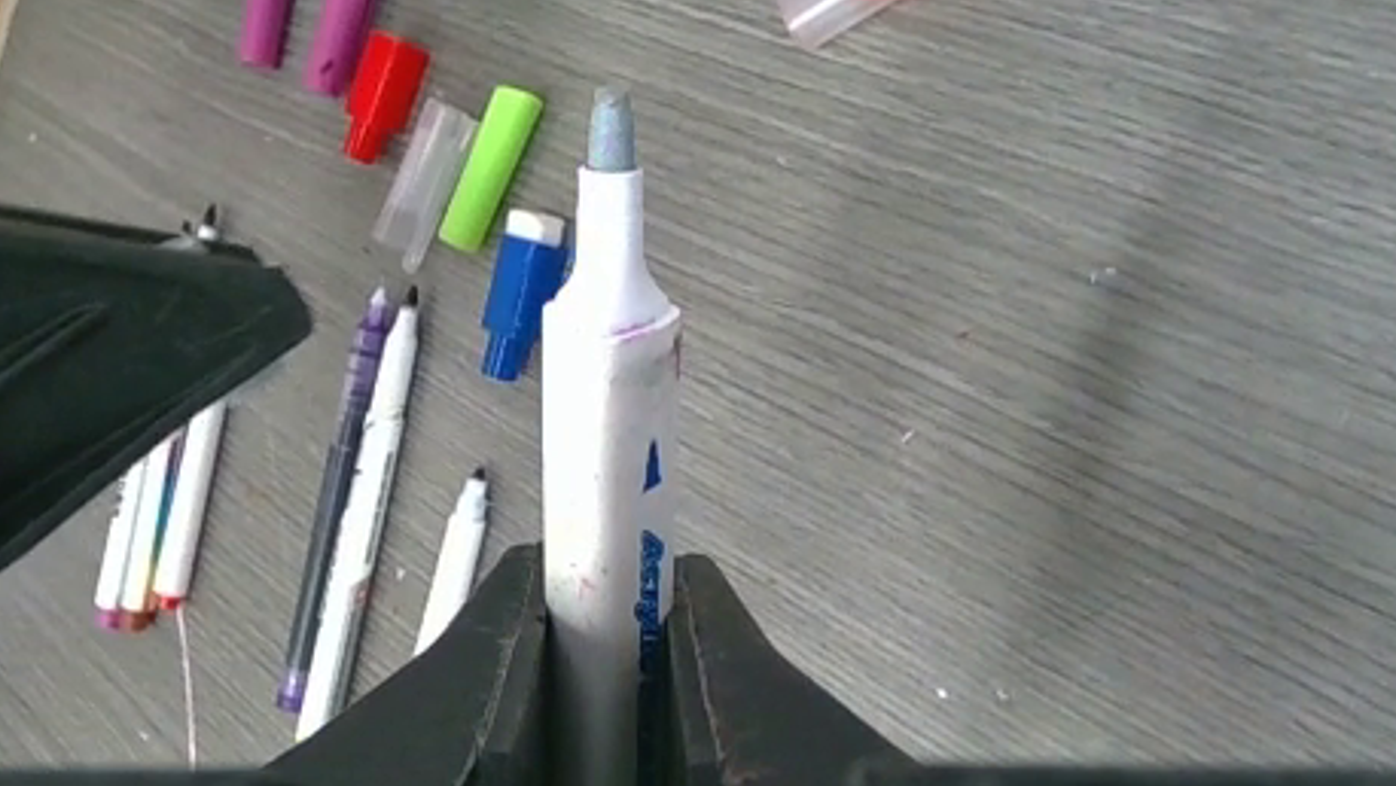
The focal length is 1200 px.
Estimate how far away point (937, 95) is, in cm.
23.9
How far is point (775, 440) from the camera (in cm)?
25.7
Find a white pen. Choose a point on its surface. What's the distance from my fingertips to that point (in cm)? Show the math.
Where the fingertips would meet: at (609, 577), depth ~ 14.9 cm
White pen: at (608, 391), depth ~ 10.5 cm
Ahead = object depth - fingertip depth = 10.5 - 14.9 = -4.4 cm
Right of the fingertips ~ 0.1 cm
Down from the fingertips ~ -2.2 cm
Distance = sqrt(ahead**2 + right**2 + down**2) = sqrt((-4.4)**2 + 0.1**2 + (-2.2)**2) = 4.9 cm
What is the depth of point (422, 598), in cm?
31.5
